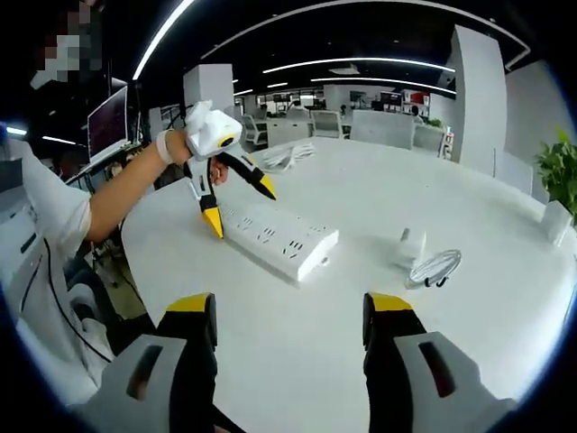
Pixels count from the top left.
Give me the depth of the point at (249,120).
114.7 in
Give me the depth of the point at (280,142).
106.4 in
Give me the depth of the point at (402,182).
17.5 in
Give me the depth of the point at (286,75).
158.7 in
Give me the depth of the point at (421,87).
127.2 in
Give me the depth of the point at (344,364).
4.9 in
